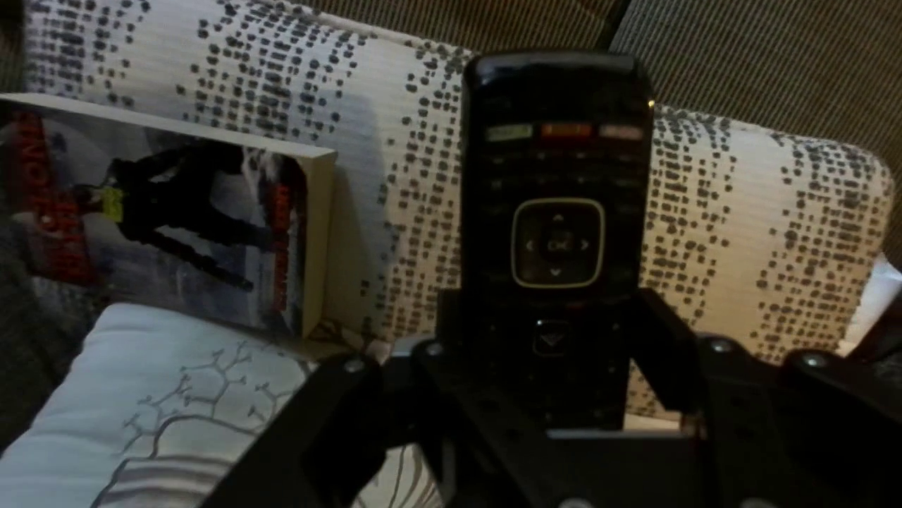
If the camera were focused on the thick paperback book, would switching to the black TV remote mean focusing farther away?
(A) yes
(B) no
B
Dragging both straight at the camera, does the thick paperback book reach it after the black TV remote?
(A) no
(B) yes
B
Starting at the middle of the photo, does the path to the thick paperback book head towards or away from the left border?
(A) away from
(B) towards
B
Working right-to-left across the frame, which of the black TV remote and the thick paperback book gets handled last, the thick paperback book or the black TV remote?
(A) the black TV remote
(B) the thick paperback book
B
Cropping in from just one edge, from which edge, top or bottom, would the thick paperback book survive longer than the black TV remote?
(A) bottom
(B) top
B
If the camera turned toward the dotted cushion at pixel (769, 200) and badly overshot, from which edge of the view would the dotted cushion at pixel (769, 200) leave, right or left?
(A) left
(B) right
A
